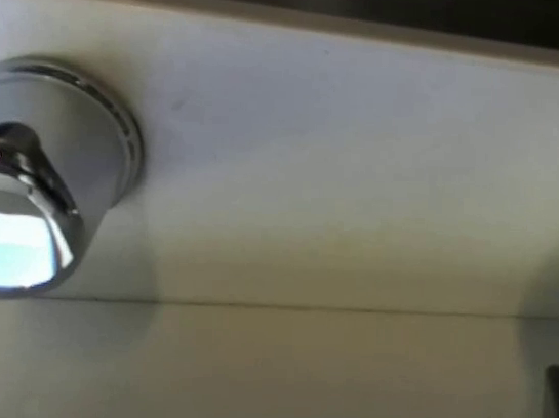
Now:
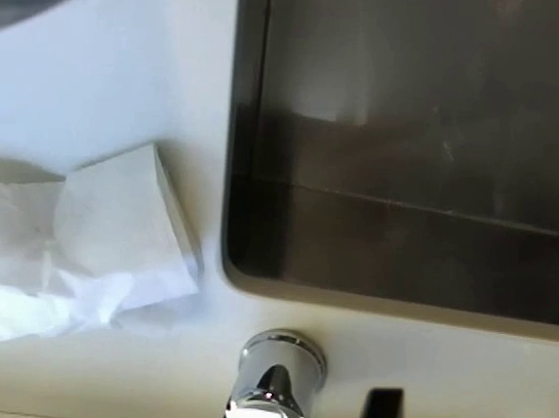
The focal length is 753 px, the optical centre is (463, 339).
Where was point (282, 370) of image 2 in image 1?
[28, 120]
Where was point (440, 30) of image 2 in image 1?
out of view
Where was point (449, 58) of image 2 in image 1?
out of view
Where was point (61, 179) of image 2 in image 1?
out of view
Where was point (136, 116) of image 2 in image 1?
out of view
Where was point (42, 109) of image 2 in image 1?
out of view
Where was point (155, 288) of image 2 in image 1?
out of view
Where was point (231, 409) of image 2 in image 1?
out of view
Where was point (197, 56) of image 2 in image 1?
out of view
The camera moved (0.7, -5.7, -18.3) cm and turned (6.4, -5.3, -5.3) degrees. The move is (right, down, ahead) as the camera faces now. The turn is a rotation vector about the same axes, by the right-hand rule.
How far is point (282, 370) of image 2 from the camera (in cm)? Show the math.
Same point in image 1: (28, 120)
Lens distortion: small
Without the rotation = (28, 120) rotated by (-6.4, 5.3, 5.3) degrees = (143, 183)
Shift in y = 183 - 370 = -187 px
Pixels from centre = 183 - 339 = -156 px
Depth = (focal length × move down - pixels from centre × move ahead) / shift = (753 × (-5.7) - (-156) × (-18.3)) / (-187) = (-4292.1 - 2854.8) / (-187) = -7146.9 / (-187) = 38.2 cm
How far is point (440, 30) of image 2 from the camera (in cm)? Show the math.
Same point in image 1: out of view, so can't triangulate
Depth by eye ≈ 49.4 cm
